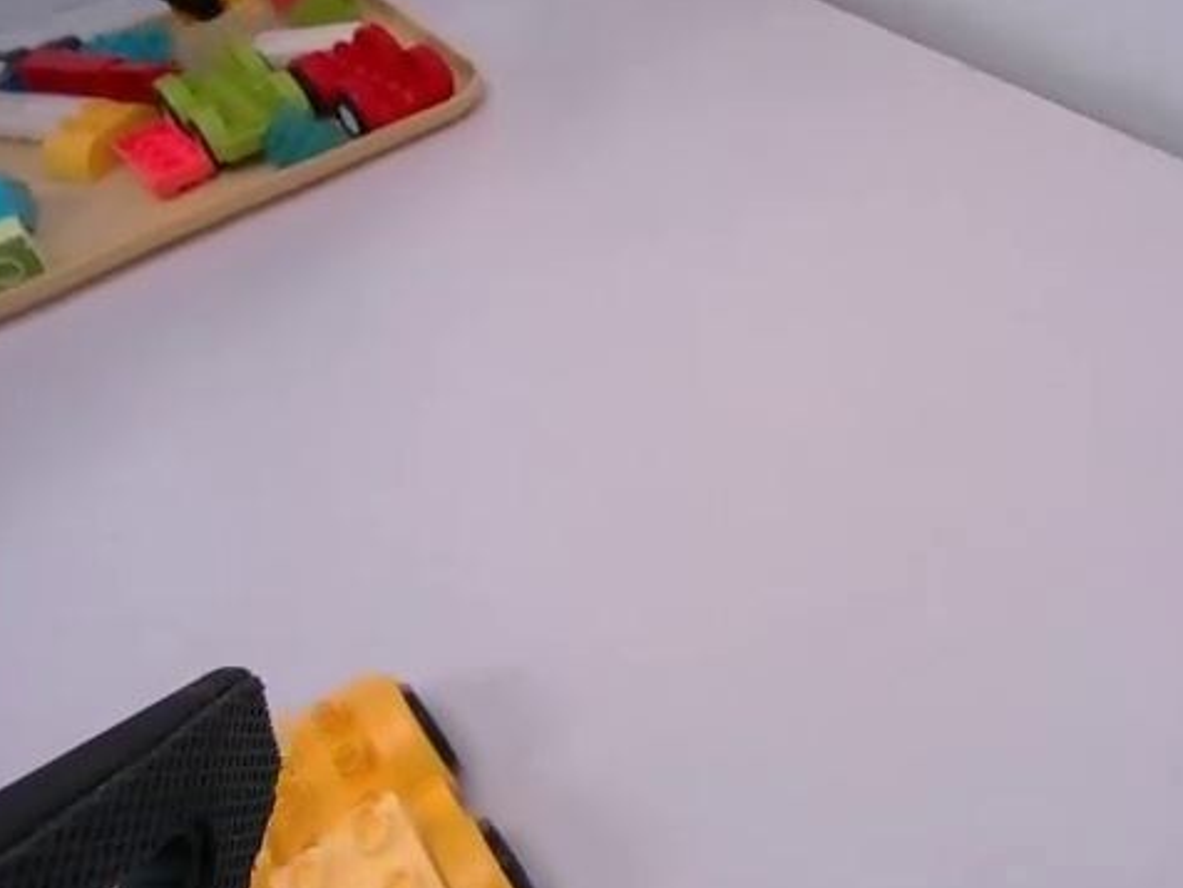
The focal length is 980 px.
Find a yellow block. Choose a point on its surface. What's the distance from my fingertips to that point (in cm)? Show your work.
Where the fingertips would meet: pixel (738, 717), depth ≈ 9.5 cm
Yellow block: pixel (78, 150), depth ≈ 52.3 cm
Forward = object depth - fingertip depth = 52.3 - 9.5 = 42.8 cm
Right of the fingertips ≈ -35.4 cm
Down from the fingertips ≈ -14.8 cm
Distance = √(forward² + right² + down²) = √(42.8² + (-35.4)² + (-14.8)²) = 57.5 cm
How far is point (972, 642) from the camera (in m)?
0.28
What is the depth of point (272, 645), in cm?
30.8
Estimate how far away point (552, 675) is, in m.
0.29
